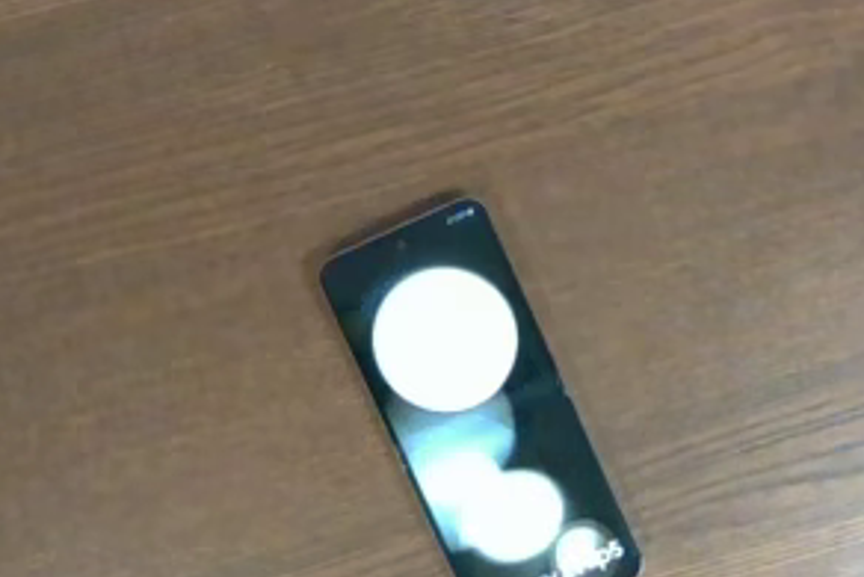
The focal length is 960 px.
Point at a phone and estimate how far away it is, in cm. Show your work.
Pixel: (427, 297)
Edge pixels: (400, 454), (562, 381)
Apparent size = sqrt((562 - 400)**2 + (454 - 381)**2) = 178 px
Actual size ~ 7.0 cm
Depth = focal length * actual size / apparent size = 960 * 7.0 / 178 = 37.8 cm
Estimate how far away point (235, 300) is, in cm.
38.5
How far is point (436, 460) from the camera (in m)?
0.38
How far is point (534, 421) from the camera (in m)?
0.38
